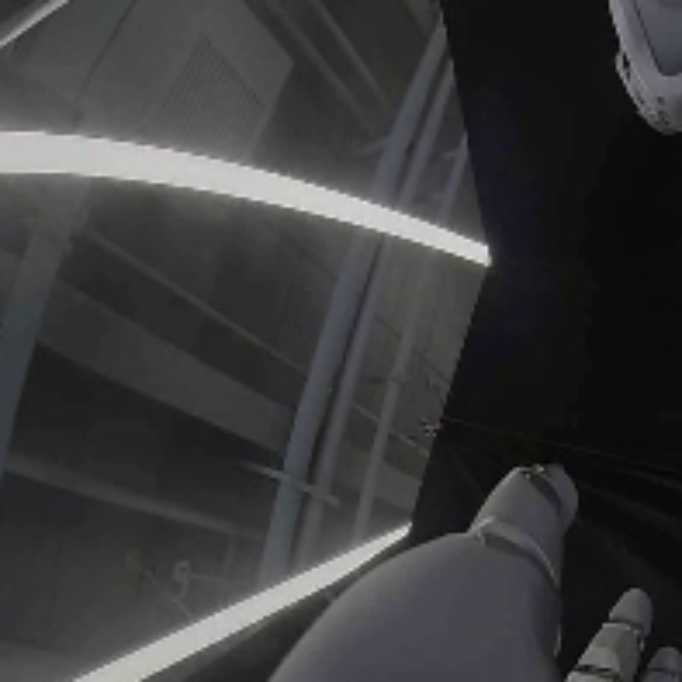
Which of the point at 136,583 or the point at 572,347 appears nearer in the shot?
the point at 572,347

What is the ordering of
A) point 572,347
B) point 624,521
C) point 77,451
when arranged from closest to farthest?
point 624,521
point 572,347
point 77,451

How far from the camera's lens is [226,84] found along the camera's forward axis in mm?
2356

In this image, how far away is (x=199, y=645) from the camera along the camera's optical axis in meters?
1.458

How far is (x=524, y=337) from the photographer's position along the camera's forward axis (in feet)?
4.792

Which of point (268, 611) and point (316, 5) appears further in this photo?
point (316, 5)

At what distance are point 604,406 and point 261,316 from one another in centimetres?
173.6

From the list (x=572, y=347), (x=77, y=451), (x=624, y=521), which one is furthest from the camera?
(x=77, y=451)

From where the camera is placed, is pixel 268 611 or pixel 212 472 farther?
pixel 212 472

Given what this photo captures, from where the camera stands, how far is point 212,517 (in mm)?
2313

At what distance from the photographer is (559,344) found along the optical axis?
1.344 m

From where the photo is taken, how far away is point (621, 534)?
922 mm

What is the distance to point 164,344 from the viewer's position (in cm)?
224.8

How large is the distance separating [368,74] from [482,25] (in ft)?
4.539

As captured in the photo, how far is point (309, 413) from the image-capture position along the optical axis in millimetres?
2340

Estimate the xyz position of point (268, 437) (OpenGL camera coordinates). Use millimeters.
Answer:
(-385, -386, -2449)

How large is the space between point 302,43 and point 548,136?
1592mm

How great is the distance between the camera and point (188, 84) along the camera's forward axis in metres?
2.257

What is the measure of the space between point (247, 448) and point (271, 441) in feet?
0.425

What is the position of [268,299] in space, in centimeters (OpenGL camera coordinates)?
(-37.3, 17.6, -246.7)

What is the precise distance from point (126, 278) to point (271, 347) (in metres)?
0.769

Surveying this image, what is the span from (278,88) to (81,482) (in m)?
1.800

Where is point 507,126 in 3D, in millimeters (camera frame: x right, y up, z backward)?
(509, 597, -1473)
